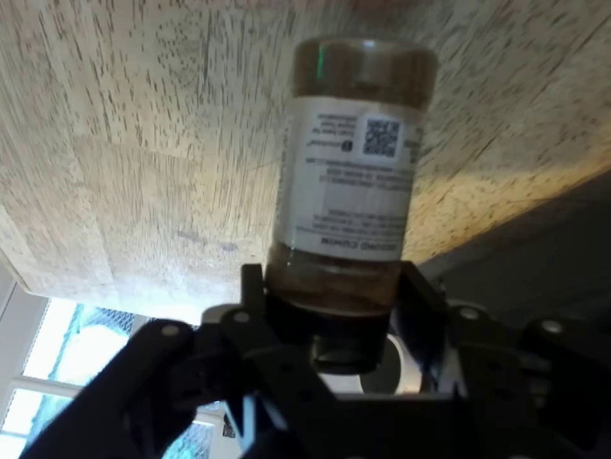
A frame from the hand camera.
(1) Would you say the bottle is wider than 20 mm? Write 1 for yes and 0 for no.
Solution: 1
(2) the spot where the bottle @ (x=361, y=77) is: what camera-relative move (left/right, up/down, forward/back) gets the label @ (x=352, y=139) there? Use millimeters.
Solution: right 2, up 17, back 2
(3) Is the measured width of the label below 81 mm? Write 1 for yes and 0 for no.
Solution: 1
